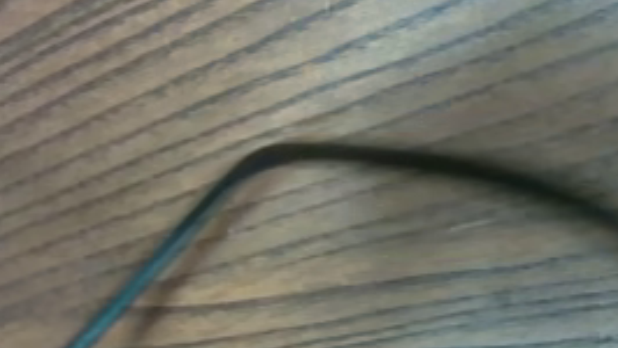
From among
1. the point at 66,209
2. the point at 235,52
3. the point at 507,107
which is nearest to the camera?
the point at 507,107

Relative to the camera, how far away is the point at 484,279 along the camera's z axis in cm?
19.6

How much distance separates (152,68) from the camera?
0.220 meters

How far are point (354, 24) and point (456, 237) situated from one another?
61mm

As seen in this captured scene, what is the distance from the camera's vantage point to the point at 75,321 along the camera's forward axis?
24.5cm

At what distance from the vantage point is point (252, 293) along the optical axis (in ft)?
0.727

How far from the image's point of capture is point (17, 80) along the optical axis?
236mm

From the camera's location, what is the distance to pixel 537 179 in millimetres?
186

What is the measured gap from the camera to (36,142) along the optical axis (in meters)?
0.238

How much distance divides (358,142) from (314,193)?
0.019 meters

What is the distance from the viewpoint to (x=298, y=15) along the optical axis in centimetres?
20.2

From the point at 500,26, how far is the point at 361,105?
0.136ft

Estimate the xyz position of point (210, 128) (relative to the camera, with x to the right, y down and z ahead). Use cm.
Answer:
(-2.6, -1.2, 21.7)

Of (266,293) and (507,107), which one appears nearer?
(507,107)

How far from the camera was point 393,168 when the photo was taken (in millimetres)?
200

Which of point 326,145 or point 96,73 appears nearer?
point 326,145

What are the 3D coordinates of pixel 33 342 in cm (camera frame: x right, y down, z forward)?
(-8.5, 5.3, 25.2)

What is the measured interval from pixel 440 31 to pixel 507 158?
36 millimetres

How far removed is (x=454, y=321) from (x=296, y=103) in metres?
0.073

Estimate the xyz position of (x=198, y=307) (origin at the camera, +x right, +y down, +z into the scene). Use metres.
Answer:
(-0.031, 0.040, 0.229)

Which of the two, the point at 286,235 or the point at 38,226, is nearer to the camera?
the point at 286,235

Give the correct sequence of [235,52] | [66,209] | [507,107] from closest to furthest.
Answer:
[507,107]
[235,52]
[66,209]
